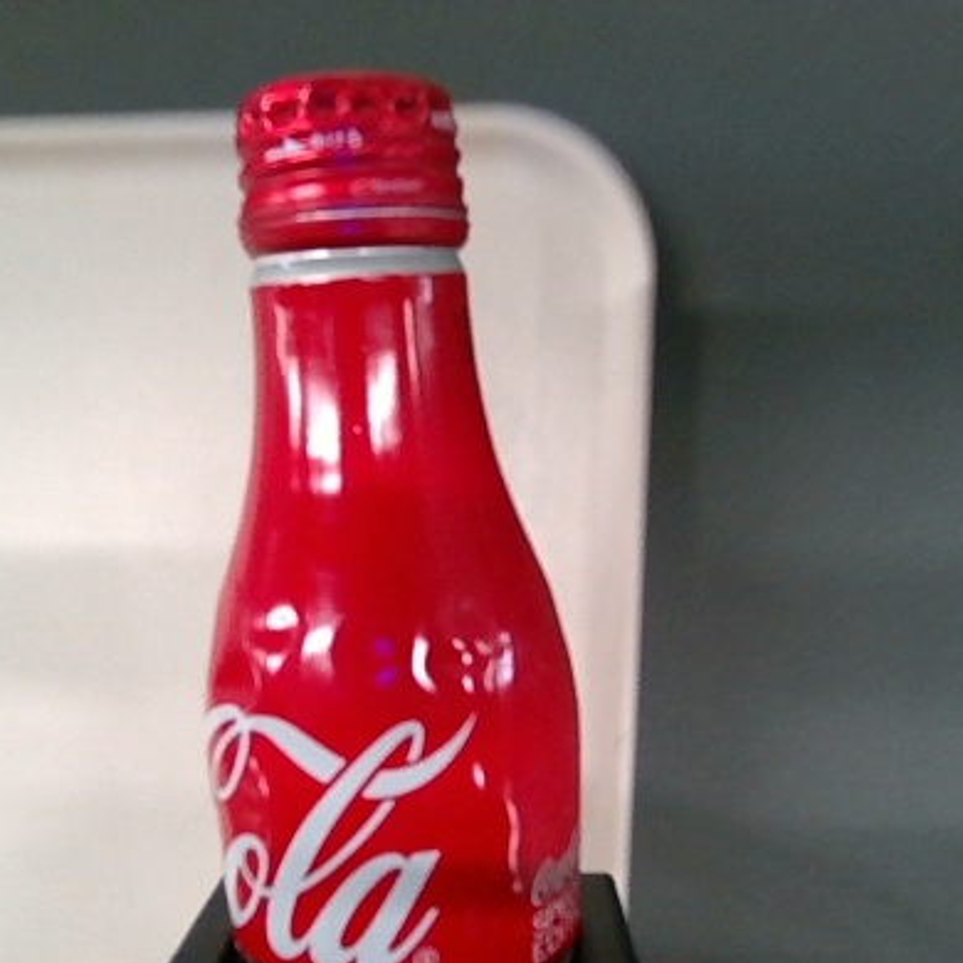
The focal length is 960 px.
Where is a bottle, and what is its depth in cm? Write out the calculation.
Location: (391, 690)
Edges: (216, 629), (559, 629)
Size in the image = 559 − 216 = 343 px
True size ≈ 4.0 cm
Depth = focal length × true size / size in the image = 960 × 4.0 / 343 = 11.2 cm
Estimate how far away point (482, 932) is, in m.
0.11
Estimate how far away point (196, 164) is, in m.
0.23
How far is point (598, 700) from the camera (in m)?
0.23
